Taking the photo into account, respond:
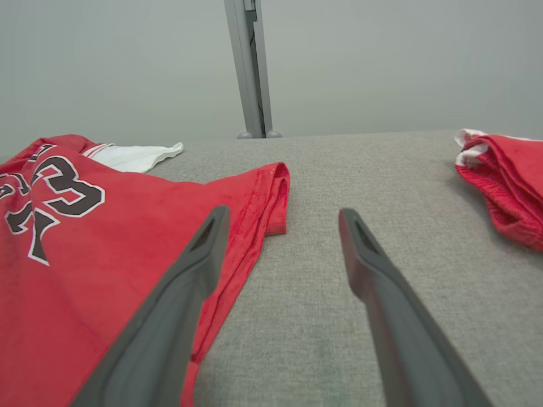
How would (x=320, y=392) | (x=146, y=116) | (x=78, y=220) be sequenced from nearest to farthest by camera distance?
1. (x=320, y=392)
2. (x=78, y=220)
3. (x=146, y=116)

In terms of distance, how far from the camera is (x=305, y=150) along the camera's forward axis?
0.316m

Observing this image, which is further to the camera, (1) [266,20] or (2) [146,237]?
(1) [266,20]

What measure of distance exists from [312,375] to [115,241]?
15.5 centimetres

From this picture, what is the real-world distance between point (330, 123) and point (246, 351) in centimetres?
56.0

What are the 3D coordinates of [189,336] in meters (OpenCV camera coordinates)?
(-0.020, 0.033, 0.070)

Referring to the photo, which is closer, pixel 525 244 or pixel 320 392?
pixel 320 392

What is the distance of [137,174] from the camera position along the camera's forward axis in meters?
0.255

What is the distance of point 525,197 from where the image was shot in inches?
6.73

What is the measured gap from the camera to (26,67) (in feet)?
2.028

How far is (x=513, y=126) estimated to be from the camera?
1.838ft

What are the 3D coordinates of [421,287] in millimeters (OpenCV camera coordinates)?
(90, 50, 159)

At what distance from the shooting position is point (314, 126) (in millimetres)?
626

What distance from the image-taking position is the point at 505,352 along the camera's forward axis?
0.419 ft

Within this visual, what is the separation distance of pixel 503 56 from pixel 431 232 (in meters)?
0.538

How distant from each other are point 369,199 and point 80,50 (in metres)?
0.681

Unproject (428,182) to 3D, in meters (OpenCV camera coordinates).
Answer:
(0.142, -0.019, 0.240)

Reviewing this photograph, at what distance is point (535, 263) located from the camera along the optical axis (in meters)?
0.163

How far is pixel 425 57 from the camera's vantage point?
0.508m

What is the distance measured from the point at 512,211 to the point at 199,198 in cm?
22.1

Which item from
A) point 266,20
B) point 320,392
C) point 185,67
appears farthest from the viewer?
point 185,67

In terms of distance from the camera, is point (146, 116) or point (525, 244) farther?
point (146, 116)

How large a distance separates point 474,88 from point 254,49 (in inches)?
18.15
